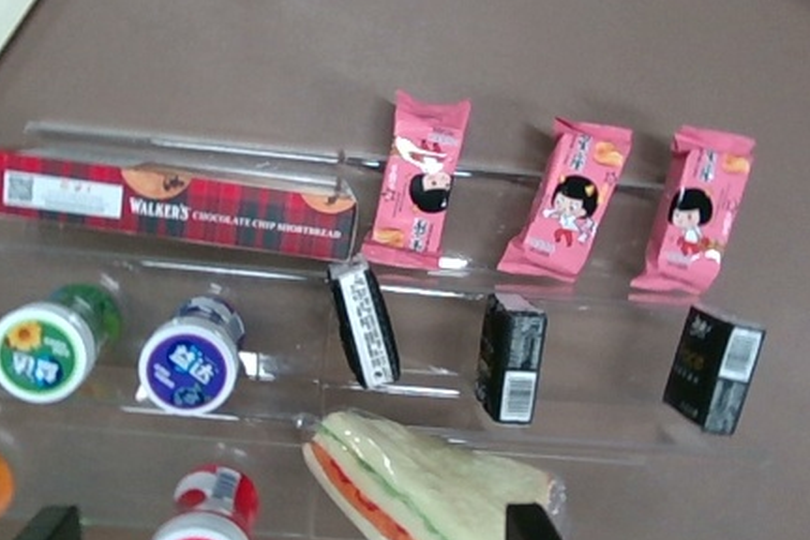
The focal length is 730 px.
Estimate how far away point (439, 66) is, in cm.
55.6
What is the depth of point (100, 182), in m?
0.45
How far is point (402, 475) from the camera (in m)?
0.39
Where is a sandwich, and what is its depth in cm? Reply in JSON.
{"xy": [426, 497], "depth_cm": 37.7}
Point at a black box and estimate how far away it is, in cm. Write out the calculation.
Location: (719, 347)
Edge pixels: (696, 420), (729, 317)
Apparent size = sqrt((729 - 696)^2 + (420 - 317)^2) = 108 px
Real size: about 7.0 cm
Depth = focal length * real size / apparent size = 730 * 7.0 / 108 = 47.3 cm
